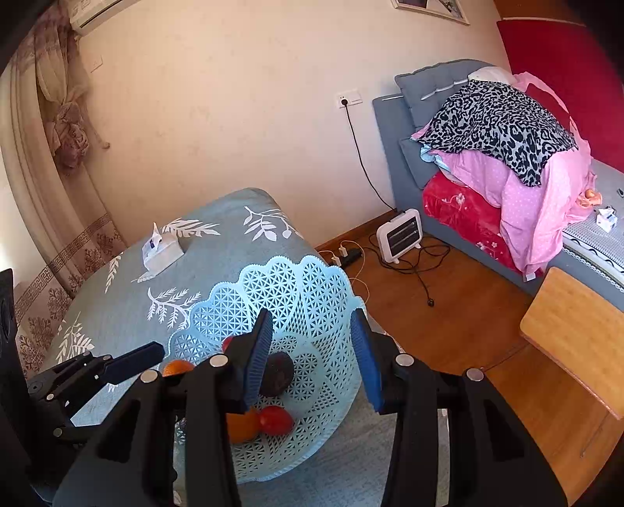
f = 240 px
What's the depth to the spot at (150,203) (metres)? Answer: 1.09
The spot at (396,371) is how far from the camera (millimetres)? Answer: 73
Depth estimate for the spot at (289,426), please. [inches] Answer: 6
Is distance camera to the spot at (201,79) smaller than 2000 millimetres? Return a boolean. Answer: true
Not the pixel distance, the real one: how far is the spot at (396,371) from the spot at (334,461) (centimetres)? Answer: 12
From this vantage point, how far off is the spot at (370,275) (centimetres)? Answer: 134
